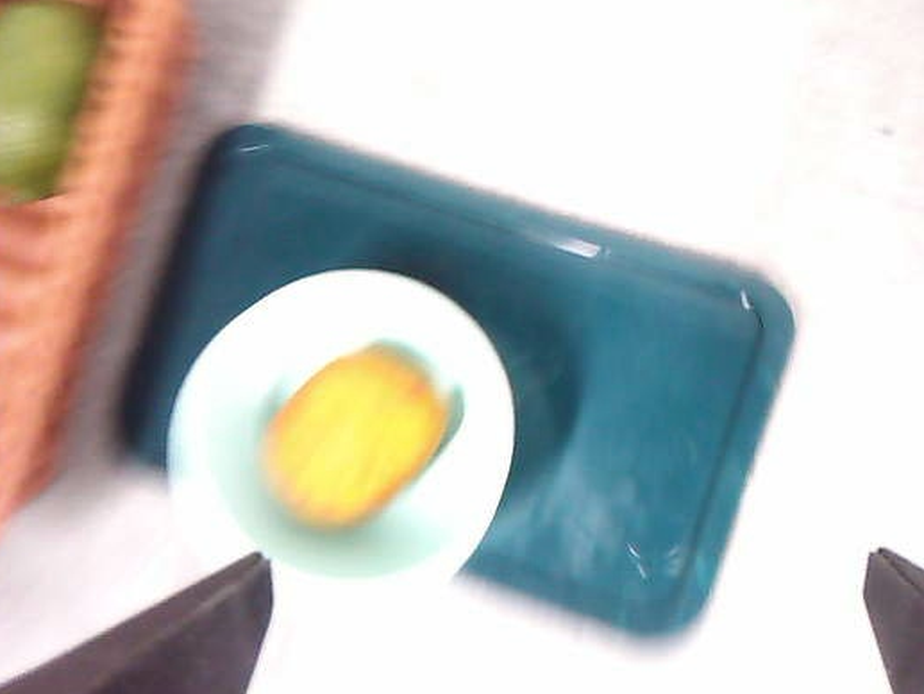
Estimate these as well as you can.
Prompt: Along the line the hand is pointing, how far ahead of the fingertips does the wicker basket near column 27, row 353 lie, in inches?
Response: 6.9 in.

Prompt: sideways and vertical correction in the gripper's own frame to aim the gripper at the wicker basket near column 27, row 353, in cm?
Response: 19.8 cm left, then 2.5 cm down.

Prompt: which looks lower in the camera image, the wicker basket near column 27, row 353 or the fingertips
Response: The fingertips.

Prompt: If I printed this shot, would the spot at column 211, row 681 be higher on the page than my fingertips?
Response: No.

